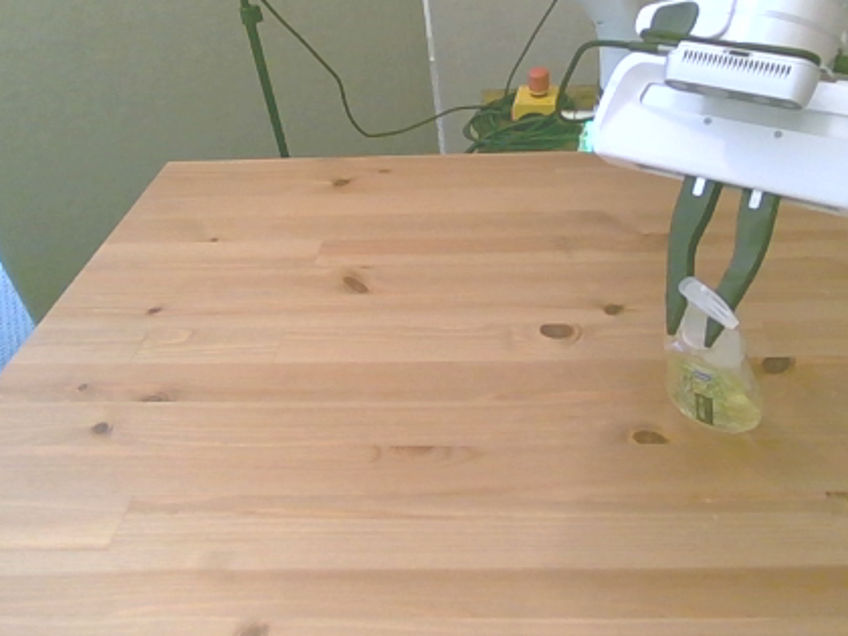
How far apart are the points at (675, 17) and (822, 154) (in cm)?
12.8
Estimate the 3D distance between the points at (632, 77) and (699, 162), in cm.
7.5
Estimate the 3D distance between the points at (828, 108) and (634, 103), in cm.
12.1
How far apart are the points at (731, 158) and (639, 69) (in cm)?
8.8
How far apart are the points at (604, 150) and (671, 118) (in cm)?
5.0
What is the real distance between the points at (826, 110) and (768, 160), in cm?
4.5
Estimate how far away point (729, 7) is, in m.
0.49
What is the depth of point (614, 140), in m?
0.53
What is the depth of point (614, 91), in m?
0.53
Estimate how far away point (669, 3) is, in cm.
58.3
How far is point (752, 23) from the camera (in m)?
0.47
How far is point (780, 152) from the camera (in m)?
0.48
